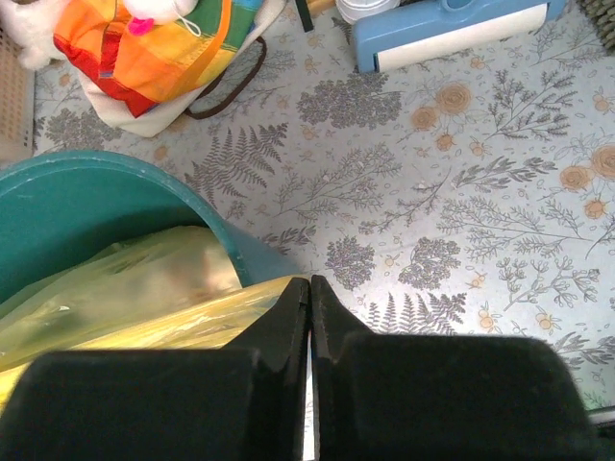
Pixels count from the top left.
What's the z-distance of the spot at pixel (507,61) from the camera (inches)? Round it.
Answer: I'd say 17 in.
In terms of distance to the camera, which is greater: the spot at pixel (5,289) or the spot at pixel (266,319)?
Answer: The spot at pixel (5,289) is deeper.
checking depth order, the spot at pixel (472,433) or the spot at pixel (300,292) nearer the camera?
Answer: I'd say the spot at pixel (472,433).
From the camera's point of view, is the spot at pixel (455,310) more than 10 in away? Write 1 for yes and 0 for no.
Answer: 1
